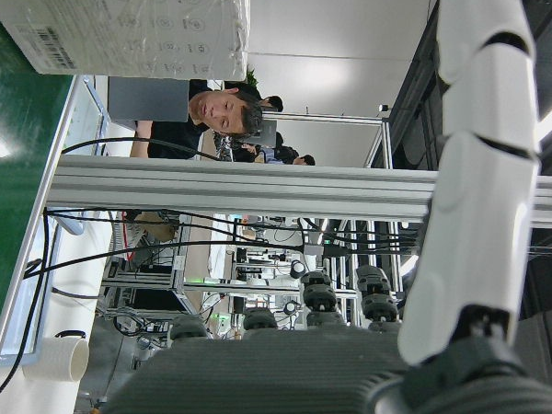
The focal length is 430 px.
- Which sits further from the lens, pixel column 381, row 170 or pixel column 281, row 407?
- Pixel column 381, row 170.
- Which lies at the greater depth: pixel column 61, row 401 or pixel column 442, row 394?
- Pixel column 61, row 401.
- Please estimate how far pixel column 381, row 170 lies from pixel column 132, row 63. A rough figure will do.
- 30 centimeters.
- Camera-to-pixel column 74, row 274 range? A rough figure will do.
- 100 centimeters.
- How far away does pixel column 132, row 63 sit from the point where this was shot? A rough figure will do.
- 32 centimeters.
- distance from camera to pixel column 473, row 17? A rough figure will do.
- 9 centimeters.
